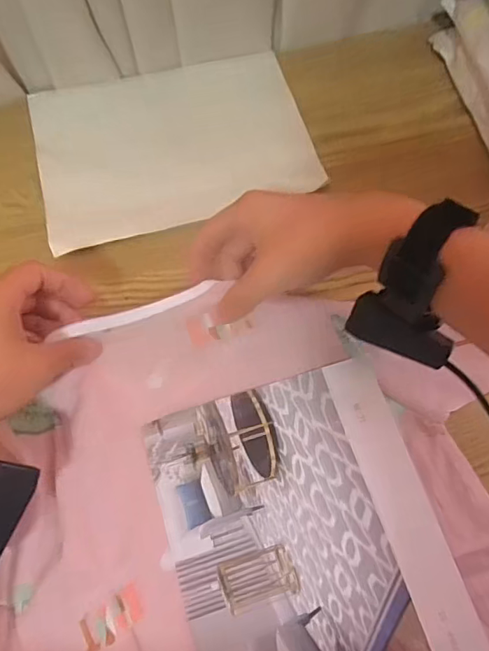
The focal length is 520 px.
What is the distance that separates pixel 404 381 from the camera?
1.268ft

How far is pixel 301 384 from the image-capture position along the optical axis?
38.9cm

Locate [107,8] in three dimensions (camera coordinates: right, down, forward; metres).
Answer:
(-0.117, -0.273, 0.511)

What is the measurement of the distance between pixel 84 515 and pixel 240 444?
0.373ft

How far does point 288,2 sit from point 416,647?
571 millimetres

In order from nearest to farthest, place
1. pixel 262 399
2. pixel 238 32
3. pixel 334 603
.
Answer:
pixel 334 603 → pixel 262 399 → pixel 238 32

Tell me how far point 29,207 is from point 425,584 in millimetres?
453

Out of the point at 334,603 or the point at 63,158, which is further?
the point at 63,158

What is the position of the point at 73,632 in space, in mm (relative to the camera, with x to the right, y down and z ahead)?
(-108, 194, 314)

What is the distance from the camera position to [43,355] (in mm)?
346

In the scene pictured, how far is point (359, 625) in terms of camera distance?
30.8 centimetres

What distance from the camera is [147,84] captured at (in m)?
0.574

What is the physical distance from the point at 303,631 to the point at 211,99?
490mm

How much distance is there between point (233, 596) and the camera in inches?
12.56

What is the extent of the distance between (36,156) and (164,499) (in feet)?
1.155

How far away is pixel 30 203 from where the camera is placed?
50.5 centimetres

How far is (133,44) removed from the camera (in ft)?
1.799

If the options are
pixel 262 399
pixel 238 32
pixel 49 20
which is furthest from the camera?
pixel 238 32

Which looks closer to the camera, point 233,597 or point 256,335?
point 233,597

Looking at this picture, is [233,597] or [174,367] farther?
[174,367]

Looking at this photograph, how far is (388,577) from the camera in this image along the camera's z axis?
12.62 inches

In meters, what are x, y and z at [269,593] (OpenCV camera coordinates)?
(0.016, 0.176, 0.319)

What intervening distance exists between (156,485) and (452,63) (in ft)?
1.618
